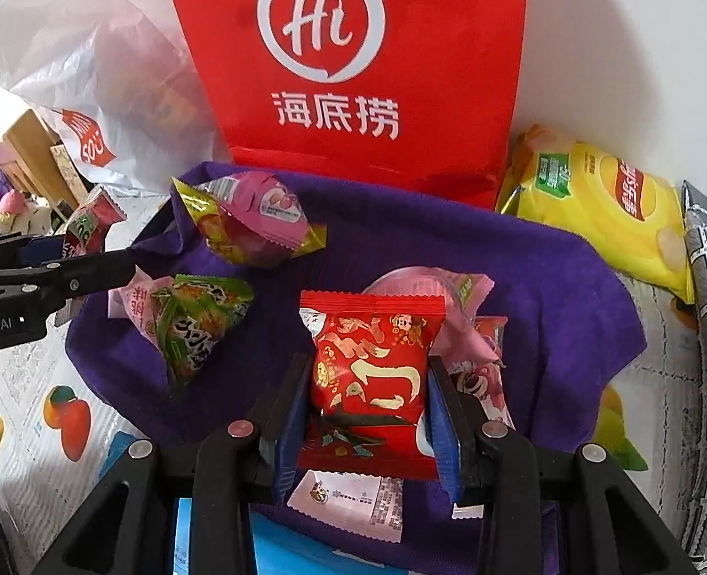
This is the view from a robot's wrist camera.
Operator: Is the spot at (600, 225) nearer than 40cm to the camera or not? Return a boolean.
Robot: true
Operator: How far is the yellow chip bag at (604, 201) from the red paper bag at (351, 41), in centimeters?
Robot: The actual distance between the yellow chip bag at (604, 201) and the red paper bag at (351, 41) is close to 20.3cm.
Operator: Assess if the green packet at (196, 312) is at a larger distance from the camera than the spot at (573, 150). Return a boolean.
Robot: false
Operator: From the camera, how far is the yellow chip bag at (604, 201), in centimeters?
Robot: The camera sees the yellow chip bag at (604, 201) at a depth of 19.3cm.
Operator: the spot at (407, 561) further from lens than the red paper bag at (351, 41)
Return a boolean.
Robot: false
